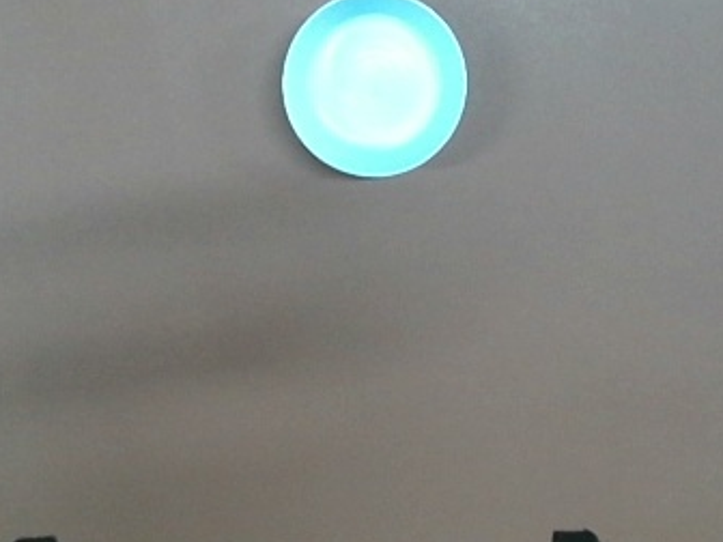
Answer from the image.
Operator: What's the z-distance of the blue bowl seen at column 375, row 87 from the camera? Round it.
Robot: About 23 in.
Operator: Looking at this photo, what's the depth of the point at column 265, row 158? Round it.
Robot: It's roughly 23 in from the lens.
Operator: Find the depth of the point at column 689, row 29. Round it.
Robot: That's 22 in.
